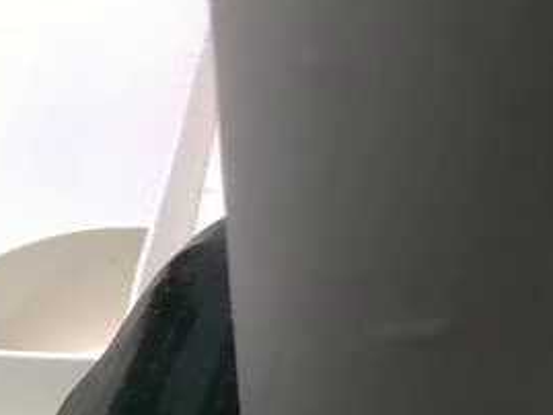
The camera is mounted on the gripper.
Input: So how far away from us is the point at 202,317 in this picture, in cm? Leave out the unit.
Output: 6.7
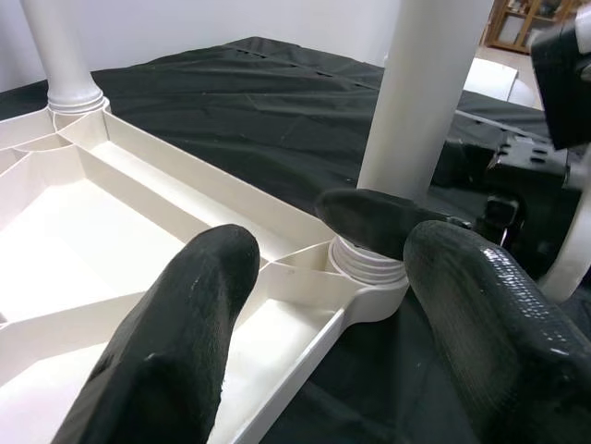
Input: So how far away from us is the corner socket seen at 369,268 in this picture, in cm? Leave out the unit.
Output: 21.0
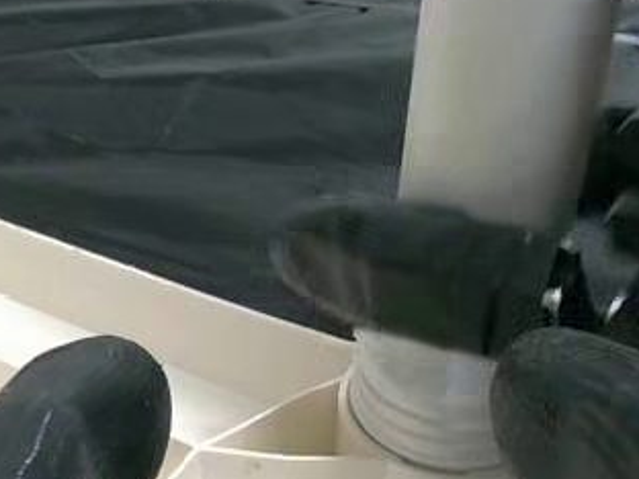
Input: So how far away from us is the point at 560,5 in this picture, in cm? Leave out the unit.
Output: 15.1
